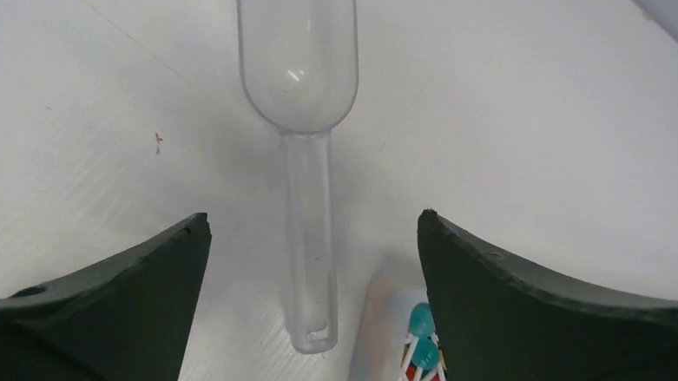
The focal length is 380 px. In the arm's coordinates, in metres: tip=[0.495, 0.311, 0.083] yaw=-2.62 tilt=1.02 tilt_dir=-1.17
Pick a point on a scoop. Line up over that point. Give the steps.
Scoop: pixel (299, 75)
Spot straight below the gripper: (293, 221)
Gap right in the picture ≈ 0.003 m
Gap up in the picture ≈ 0.087 m
Picture right, in the arm's axes = (cos(yaw), sin(yaw)) = (cos(-2.62), sin(-2.62)) = (-0.867, -0.498)
Picture up, in the arm's axes = (-sin(yaw), cos(yaw)) = (0.498, -0.867)
Move = gap right × picture right + gap up × picture up = 0.003 × (-0.867, -0.498) + 0.087 × (0.498, -0.867) = (0.041, -0.077) m
Target = tip + move = (0.495, 0.311) + (0.041, -0.077) = (0.536, 0.234) m
Length of the move = √(0.041² + (-0.077)²) = 0.087 m
Lined up before moving (within 0.02 m)? 0.087 ≥ 0.02, so no
